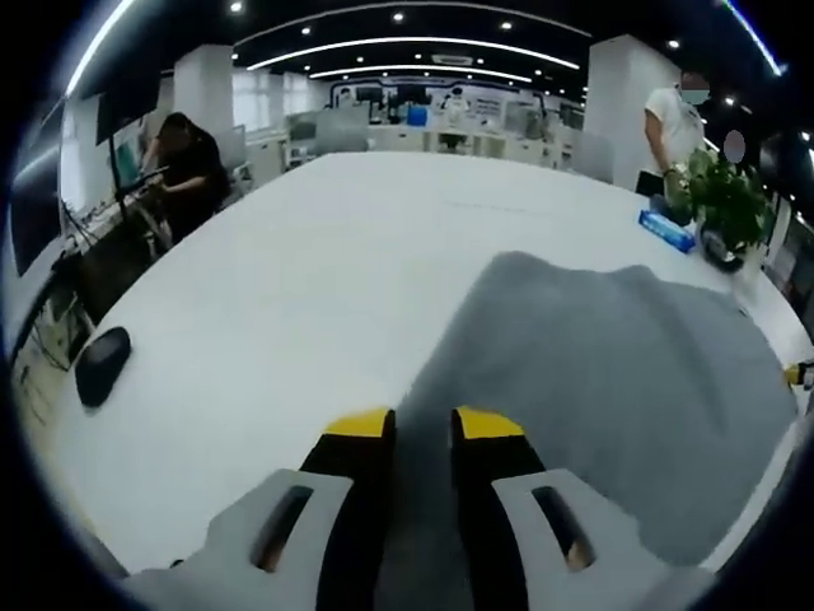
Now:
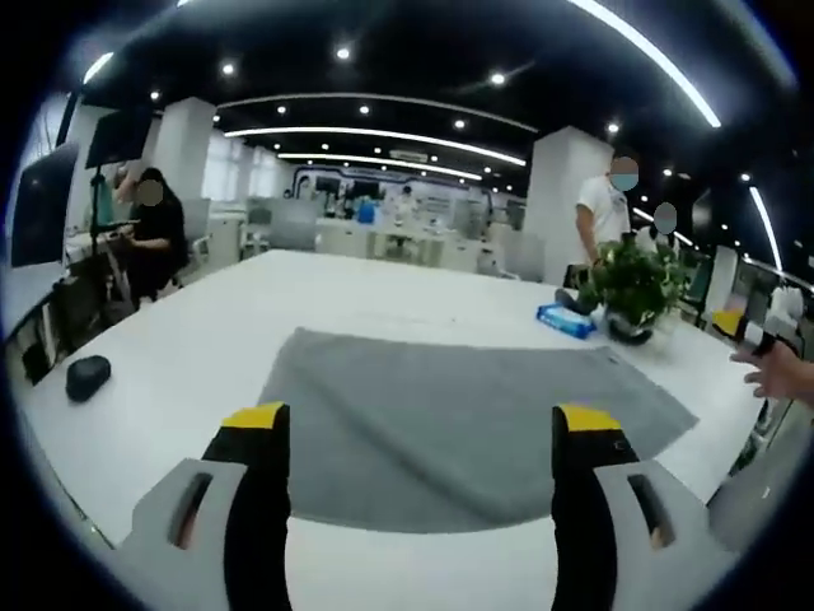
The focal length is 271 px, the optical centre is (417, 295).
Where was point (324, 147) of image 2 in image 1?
[359, 59]
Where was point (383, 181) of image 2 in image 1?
[428, 86]
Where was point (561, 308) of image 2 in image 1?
[660, 216]
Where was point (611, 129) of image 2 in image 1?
[672, 43]
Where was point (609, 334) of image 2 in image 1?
[705, 253]
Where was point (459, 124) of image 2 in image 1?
[506, 25]
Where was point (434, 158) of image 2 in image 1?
[480, 61]
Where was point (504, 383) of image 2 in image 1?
[646, 294]
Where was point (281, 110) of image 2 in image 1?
[306, 31]
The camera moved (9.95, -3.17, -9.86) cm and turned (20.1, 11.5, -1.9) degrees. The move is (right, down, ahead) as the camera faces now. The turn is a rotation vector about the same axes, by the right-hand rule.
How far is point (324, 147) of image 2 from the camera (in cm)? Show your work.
Match in image 1: (359, 59)
Lens distortion: too large to triangulate
Depth by eye ≈ 510.1 cm
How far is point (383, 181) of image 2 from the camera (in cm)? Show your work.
Match in image 1: (428, 86)
Lens distortion: too large to triangulate
Depth by eye ≈ 533.8 cm
